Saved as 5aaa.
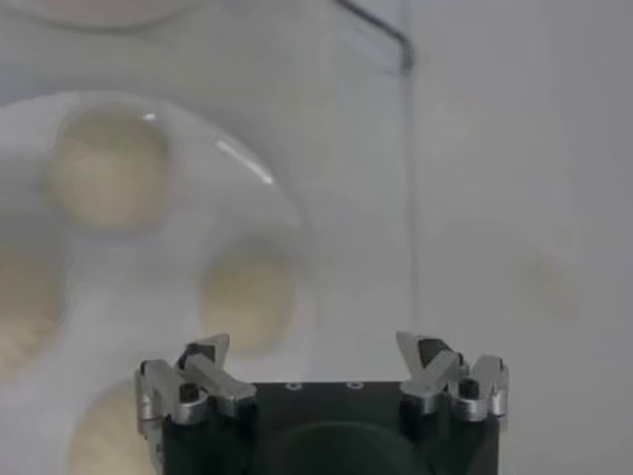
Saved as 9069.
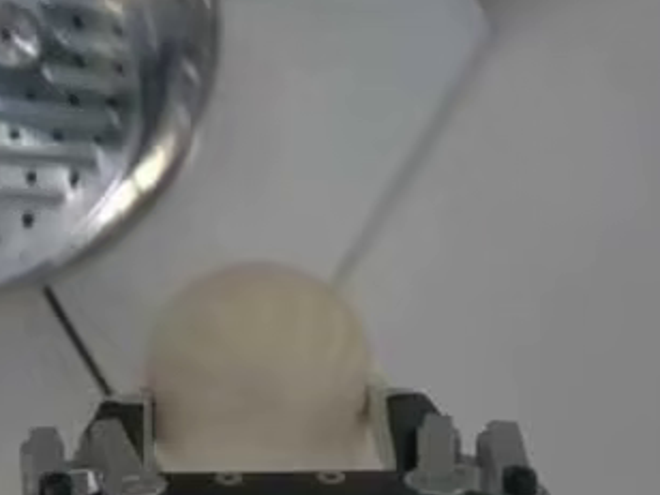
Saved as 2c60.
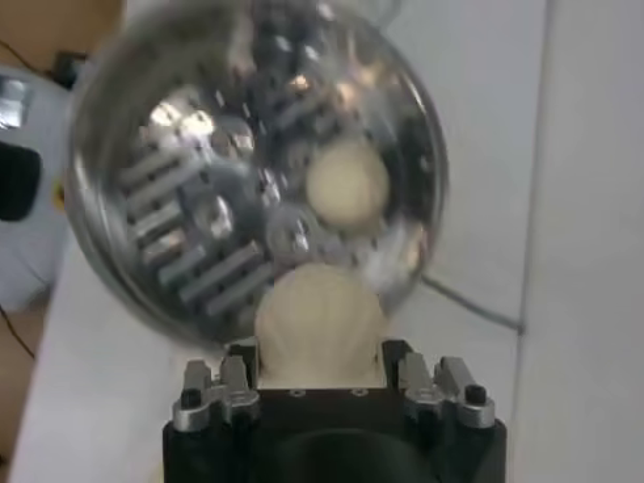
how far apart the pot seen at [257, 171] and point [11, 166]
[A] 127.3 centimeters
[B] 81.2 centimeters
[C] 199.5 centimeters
B
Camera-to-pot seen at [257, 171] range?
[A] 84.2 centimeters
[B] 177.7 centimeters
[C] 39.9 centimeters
C
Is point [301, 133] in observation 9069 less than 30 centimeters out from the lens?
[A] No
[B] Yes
A
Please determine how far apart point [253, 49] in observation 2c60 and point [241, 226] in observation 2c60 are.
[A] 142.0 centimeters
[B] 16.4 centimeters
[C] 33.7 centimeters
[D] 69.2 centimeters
B
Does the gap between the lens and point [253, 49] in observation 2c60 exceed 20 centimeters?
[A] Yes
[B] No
A
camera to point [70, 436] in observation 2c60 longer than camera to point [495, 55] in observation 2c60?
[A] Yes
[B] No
B
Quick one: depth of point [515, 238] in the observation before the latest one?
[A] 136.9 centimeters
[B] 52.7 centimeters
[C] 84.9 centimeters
C
